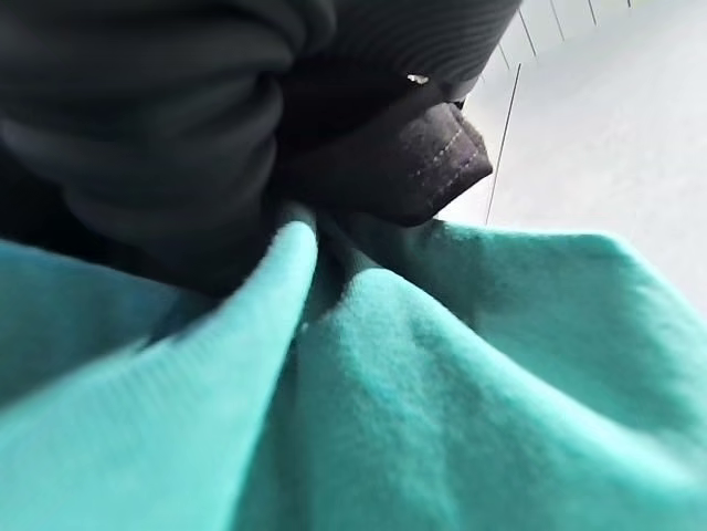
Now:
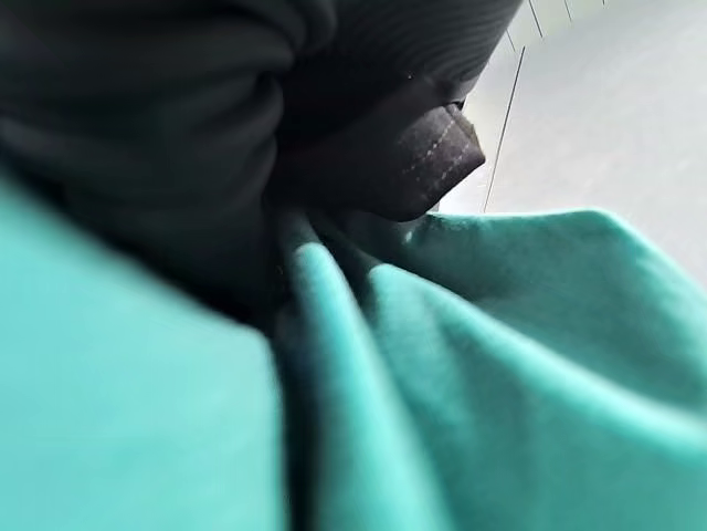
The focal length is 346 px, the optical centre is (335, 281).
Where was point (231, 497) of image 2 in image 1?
out of view
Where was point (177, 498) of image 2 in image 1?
out of view
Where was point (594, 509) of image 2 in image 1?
out of view
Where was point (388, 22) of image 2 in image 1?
on the gripper
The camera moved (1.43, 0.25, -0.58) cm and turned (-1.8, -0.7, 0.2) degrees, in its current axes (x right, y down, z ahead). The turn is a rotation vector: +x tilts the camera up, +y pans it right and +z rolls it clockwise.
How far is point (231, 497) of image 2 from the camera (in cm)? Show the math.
Match in image 1: out of view, so can't triangulate
Estimated depth ≈ 4.8 cm
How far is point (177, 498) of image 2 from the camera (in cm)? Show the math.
Match in image 1: out of view, so can't triangulate
Estimated depth ≈ 4.5 cm
